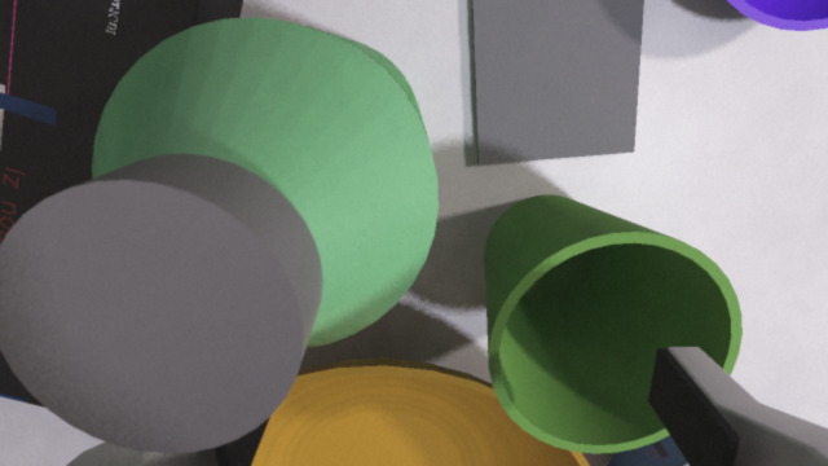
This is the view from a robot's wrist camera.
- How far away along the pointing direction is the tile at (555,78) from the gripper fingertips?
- About 3.6 in.
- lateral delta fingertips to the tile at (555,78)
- Right: 1.6 in.
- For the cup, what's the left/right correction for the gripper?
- Right: 2.3 in.
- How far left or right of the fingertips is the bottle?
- Left: 1.2 in.
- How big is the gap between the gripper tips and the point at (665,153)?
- About 5.3 in.
